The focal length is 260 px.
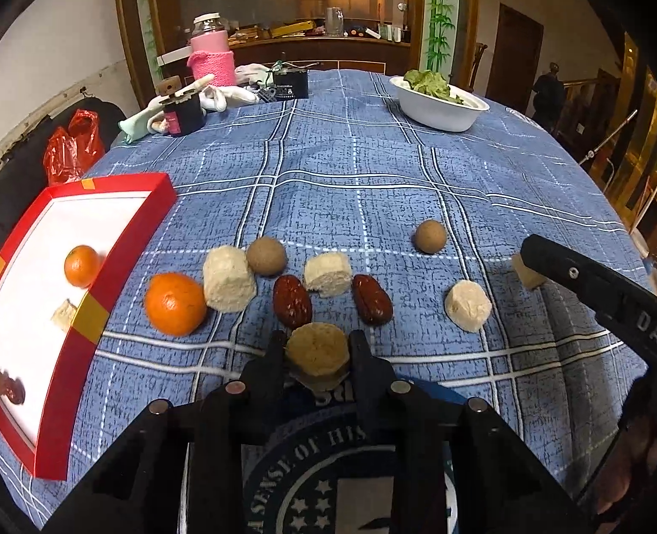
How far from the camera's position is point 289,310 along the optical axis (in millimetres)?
127

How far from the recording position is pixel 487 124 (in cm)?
35.3

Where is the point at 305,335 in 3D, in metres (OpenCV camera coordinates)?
(-0.010, 0.030, 0.113)

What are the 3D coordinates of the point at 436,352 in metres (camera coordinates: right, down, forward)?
(0.058, 0.045, 0.126)

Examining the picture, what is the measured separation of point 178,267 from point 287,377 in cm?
10.6

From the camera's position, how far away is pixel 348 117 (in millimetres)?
304

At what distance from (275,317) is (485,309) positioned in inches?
4.60

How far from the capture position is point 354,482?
0.282ft

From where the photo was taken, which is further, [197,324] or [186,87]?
[186,87]

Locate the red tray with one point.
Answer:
(92, 313)

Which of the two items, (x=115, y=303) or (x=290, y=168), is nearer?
(x=115, y=303)

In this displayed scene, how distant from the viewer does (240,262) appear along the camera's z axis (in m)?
0.13

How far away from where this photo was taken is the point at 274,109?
0.31 m

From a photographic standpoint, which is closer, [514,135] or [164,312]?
[164,312]

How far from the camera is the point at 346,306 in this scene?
0.14m

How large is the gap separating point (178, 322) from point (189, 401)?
0.133 feet

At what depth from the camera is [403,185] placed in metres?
0.21

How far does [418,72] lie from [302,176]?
0.28 meters
